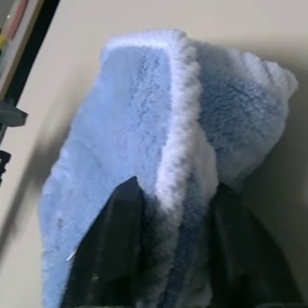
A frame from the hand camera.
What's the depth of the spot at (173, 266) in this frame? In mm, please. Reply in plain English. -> The spot at (173, 266) sits 101 mm from the camera.
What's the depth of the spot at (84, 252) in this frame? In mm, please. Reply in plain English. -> The spot at (84, 252) sits 85 mm from the camera.
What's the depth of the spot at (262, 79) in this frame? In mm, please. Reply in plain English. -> The spot at (262, 79) sits 117 mm from the camera.
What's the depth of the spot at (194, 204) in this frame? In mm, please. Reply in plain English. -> The spot at (194, 204) sits 103 mm from the camera.
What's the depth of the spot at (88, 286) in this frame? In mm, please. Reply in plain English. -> The spot at (88, 286) sits 73 mm from the camera.
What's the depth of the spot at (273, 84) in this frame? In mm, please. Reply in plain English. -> The spot at (273, 84) sits 117 mm from the camera.
